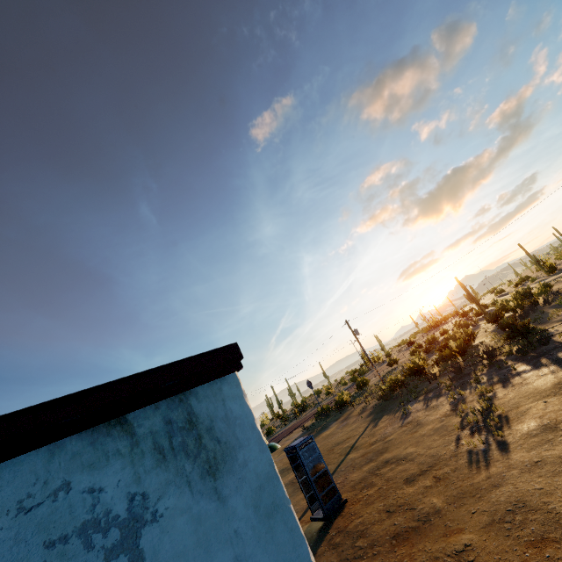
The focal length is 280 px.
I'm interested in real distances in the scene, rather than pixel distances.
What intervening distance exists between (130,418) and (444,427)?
50.5 feet

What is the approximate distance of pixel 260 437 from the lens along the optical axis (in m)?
2.53

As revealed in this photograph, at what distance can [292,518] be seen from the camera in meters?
2.29

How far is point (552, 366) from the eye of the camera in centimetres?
1342

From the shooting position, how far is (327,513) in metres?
10.6

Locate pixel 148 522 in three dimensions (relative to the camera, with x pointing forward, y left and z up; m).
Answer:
(1.88, 0.88, -1.62)

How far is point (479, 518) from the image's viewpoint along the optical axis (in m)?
6.78

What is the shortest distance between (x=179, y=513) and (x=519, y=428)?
12243 millimetres

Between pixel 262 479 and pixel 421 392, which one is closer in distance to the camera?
pixel 262 479

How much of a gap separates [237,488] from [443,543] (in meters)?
7.57

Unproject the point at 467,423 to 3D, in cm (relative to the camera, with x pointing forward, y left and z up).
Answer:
(1240, -823, -630)

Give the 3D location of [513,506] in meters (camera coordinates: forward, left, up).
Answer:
(6.54, -5.41, -5.24)

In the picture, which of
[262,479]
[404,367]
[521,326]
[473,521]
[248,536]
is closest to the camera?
[248,536]

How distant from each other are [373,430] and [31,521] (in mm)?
20735

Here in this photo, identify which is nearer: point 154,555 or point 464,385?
point 154,555

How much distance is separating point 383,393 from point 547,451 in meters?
20.8

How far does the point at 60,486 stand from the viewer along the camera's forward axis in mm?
1779

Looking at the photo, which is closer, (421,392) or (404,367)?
(421,392)

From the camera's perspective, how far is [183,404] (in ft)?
7.83

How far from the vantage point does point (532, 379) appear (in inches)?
521

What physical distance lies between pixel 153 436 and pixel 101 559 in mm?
677

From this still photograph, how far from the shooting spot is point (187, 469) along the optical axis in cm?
214

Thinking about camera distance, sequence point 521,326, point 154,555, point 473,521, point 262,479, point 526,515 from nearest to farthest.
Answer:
1. point 154,555
2. point 262,479
3. point 526,515
4. point 473,521
5. point 521,326
